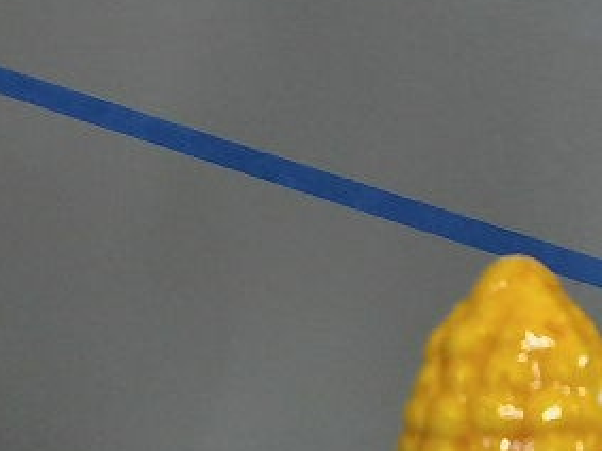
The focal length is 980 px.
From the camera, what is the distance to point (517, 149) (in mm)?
349

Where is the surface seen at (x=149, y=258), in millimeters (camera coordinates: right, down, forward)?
(-57, 12, 387)

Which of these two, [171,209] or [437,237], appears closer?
[437,237]

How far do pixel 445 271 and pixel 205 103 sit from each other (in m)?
0.11

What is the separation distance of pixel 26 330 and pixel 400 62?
0.586ft

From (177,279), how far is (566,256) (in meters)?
0.15

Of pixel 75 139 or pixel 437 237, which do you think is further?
pixel 75 139

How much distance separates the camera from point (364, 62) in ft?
1.19

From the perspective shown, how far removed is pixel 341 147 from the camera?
0.37 m

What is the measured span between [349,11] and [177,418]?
167 mm

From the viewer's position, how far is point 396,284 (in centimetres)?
36.4

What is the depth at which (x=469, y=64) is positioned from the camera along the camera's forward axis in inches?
13.85

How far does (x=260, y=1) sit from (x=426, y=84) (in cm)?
7.0

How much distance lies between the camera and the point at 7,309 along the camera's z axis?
0.40m

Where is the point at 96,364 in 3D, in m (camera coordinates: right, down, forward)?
(-0.077, 0.053, 0.395)

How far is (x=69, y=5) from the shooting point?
388mm

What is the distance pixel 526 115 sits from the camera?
348 mm

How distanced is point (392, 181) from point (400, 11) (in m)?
0.06

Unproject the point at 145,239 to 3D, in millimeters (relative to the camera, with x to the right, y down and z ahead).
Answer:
(-58, 5, 387)

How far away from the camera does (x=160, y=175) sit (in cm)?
38.4
